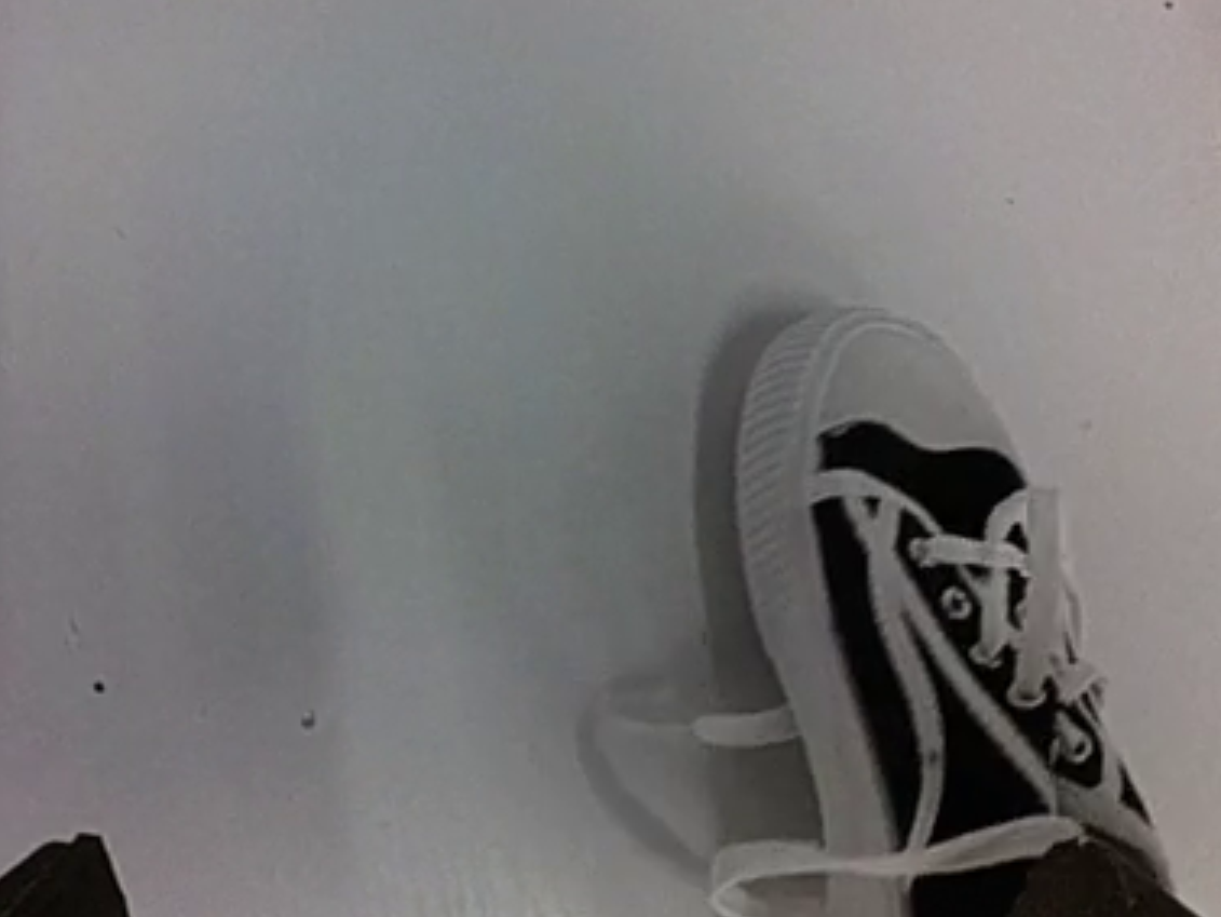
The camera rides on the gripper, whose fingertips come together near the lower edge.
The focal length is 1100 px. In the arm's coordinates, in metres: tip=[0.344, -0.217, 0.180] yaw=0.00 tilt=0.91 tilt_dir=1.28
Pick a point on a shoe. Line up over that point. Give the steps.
Shoe: at (918, 614)
Where the gripper would land: (339, 845)
Gap right in the image ≈ 0.126 m
Gap up in the image ≈ 0.055 m
Image right, in the arm's axes = (cos(yaw), sin(yaw)) = (cos(0.00), sin(0.00)) = (1.000, 0.000)
Image up, in the arm's axes = (-sin(yaw), cos(yaw)) = (0.000, 1.000)
Move = gap right * image right + gap up * image up = 0.126 * (1.000, 0.000) + 0.055 * (0.000, 1.000) = (0.126, 0.055) m
Goal = tip + move = (0.344, -0.217) + (0.126, 0.055) = (0.470, -0.162) m
Length of the move = sqrt(0.126^2 + 0.055^2) = 0.137 m
Lined up before the move (within 0.02 m)? 0.137 >= 0.02, so no
